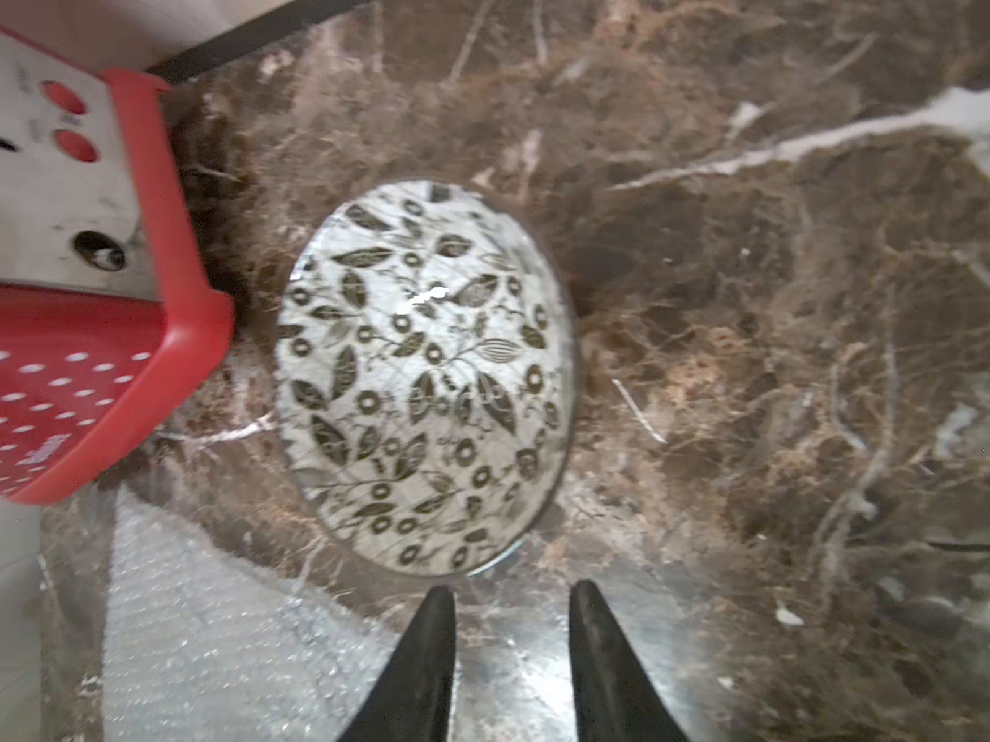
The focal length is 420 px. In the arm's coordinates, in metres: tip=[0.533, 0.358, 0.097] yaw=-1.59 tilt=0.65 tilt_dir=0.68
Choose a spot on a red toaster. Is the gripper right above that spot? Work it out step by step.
Red toaster: at (49, 320)
Where the gripper would land: (598, 511)
Offset right in the picture: about -0.205 m
Offset up in the picture: about 0.070 m
Picture right, in the arm's axes = (cos(yaw), sin(yaw)) = (cos(-1.59), sin(-1.59)) = (-0.019, -1.000)
Picture up, in the arm's axes = (-sin(yaw), cos(yaw)) = (1.000, -0.019)
Move = offset right * picture right + offset up * picture up = -0.205 * (-0.019, -1.000) + 0.070 * (1.000, -0.019) = (0.074, 0.204) m
Goal = tip + move = (0.533, 0.358) + (0.074, 0.204) = (0.607, 0.562) m
Length of the move = sqrt(0.074^2 + 0.204^2) = 0.217 m
Lined up (within 0.02 m)? 0.217 >= 0.02, so no
